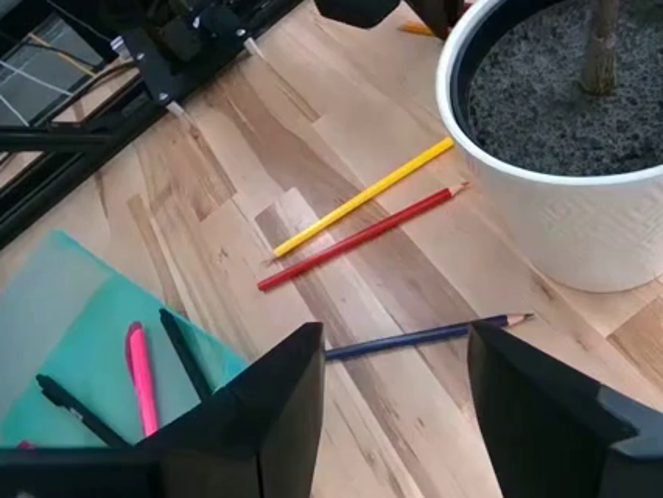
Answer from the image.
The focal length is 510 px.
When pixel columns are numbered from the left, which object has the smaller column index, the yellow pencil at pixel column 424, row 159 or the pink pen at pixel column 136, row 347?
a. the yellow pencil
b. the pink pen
b.
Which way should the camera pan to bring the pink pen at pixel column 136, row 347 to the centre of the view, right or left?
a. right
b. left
b.
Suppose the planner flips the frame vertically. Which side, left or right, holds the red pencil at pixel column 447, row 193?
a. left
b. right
b.
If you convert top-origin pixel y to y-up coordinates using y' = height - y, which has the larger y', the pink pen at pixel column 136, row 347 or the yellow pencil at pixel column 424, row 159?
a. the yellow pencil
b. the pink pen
a.
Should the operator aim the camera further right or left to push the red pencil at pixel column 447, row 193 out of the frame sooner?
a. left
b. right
a.
